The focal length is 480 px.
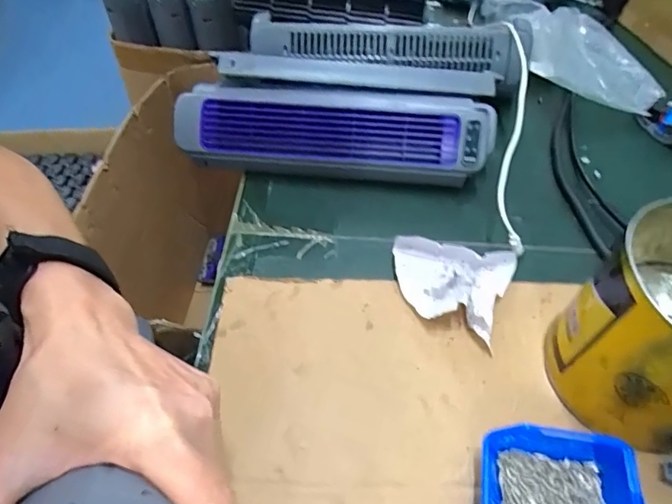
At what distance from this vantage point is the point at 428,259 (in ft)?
1.379

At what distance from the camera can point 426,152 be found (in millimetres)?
455

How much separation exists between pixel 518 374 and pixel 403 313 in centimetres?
9.7

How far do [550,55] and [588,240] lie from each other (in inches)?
9.60

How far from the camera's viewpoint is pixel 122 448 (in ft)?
0.611

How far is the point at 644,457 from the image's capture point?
1.073 feet

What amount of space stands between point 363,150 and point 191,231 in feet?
2.799

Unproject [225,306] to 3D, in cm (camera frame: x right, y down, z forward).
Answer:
(-8.9, 4.4, 39.3)

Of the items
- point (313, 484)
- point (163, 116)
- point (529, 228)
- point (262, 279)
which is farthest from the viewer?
point (163, 116)

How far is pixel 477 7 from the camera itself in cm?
64.0

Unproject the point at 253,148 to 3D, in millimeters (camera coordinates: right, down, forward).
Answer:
(-80, -100, 466)

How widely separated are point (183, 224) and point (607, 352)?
108.1 centimetres

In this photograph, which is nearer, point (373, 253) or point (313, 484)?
point (313, 484)

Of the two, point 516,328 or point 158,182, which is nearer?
point 516,328

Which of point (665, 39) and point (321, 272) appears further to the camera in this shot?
point (665, 39)

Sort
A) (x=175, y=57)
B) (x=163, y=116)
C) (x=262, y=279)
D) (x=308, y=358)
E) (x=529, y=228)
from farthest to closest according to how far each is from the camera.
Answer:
1. (x=163, y=116)
2. (x=175, y=57)
3. (x=529, y=228)
4. (x=262, y=279)
5. (x=308, y=358)

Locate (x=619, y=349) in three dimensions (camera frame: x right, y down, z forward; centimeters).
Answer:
(16.9, 5.8, 28.9)

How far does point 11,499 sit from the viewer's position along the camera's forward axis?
19.0cm

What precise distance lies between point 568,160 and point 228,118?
0.354 metres

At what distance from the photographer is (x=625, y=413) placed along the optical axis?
30.9cm

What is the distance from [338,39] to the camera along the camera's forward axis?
0.516 m

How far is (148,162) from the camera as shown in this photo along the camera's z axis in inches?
46.46

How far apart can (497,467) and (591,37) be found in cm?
53.8
